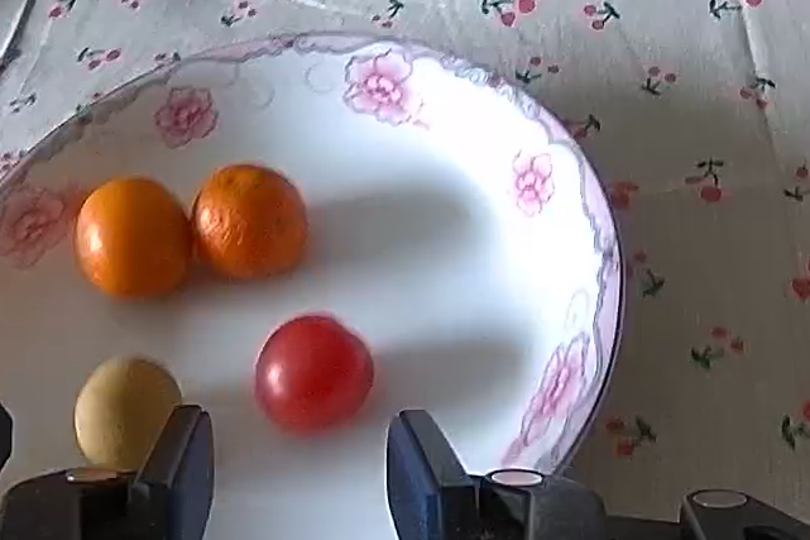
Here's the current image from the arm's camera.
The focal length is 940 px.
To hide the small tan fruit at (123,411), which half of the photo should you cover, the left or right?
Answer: Left.
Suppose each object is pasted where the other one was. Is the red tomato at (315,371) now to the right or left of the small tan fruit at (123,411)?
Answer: Left.
